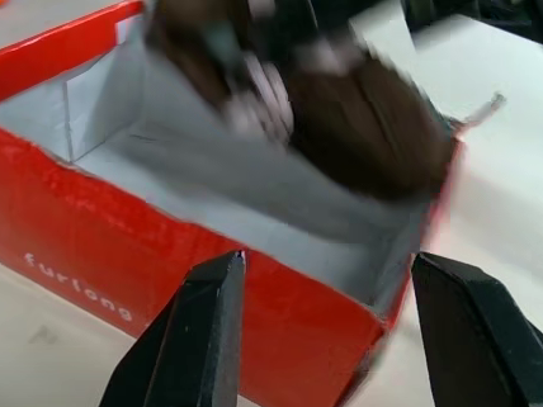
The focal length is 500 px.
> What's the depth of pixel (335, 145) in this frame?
23.7 cm
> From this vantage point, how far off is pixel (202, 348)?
6.6 cm
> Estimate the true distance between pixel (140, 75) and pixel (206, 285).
24.0 cm
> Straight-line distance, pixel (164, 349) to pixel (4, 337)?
16.1 cm
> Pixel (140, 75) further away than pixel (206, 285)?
yes
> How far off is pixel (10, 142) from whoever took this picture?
17.4 cm
